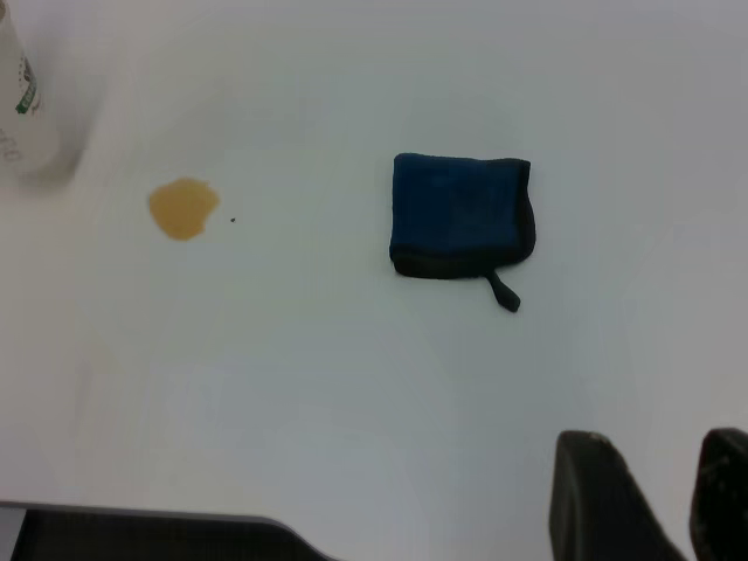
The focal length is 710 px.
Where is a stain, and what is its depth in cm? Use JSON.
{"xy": [182, 209], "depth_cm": 61.3}
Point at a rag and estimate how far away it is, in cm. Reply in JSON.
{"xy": [459, 216], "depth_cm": 56.8}
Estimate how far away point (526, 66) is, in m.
0.682
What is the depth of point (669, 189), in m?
0.593
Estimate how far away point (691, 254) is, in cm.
55.8
